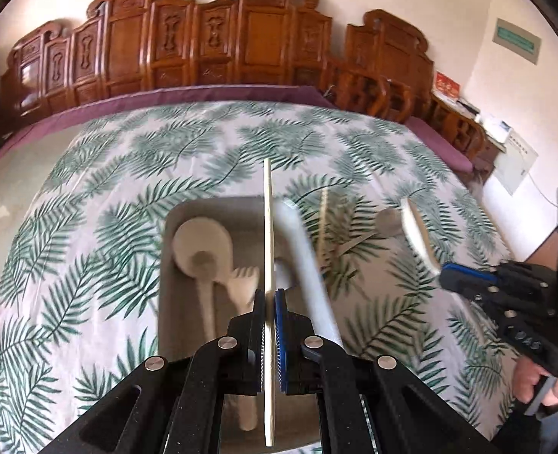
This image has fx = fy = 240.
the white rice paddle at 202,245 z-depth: 21 cm.
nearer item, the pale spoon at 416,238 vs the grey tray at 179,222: The pale spoon.
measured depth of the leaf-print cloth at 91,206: 25 cm.
